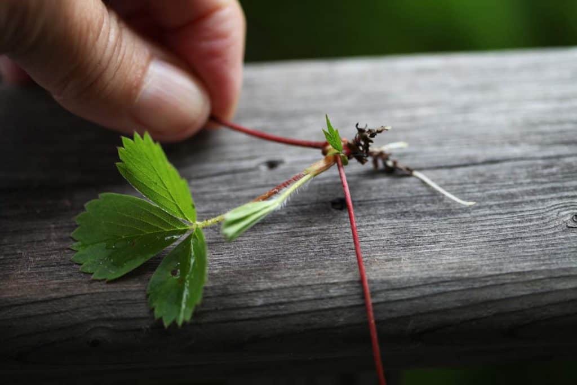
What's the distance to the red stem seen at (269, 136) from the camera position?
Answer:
About 17.3 cm from the camera.
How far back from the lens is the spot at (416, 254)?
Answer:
I'd say 14.2 cm.
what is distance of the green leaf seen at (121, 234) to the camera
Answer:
14.1 cm.
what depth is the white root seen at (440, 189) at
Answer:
Depth: 15.6 cm.
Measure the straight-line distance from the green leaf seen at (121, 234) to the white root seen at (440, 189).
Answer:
Estimated: 7.0 cm.
